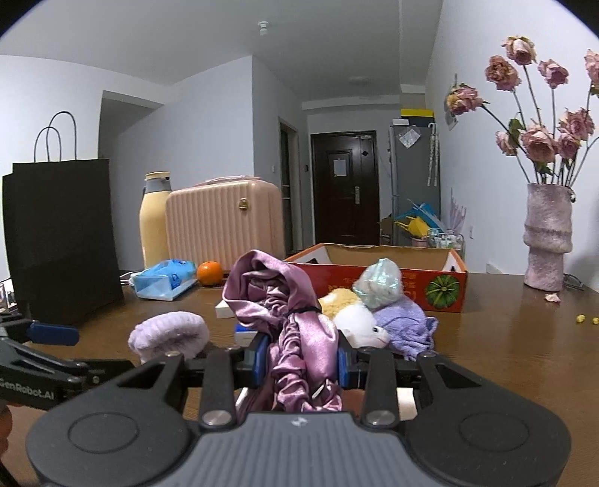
Which object, the table at (505, 356) or the mauve satin bonnet at (279, 299), has more distance to the camera?
Answer: It's the table.
how far away is the lavender cloth at (406, 324) from the camera in this shot
[meters] Roughly is fine.
Answer: About 0.3 metres.
Find the real distance, not the image one, between the table at (505, 356) and the mauve satin bonnet at (279, 299). [meters] Roughly is fine.
Answer: ~0.3 metres
Where along the depth axis is point (330, 94), counting from the camera? [meters] Roughly is fine.
Answer: Approximately 3.9 metres.
Let me check the distance from the lavender cloth at (406, 324) to point (330, 94). [meters] Roughly is fine.
Answer: It's about 4.7 metres.
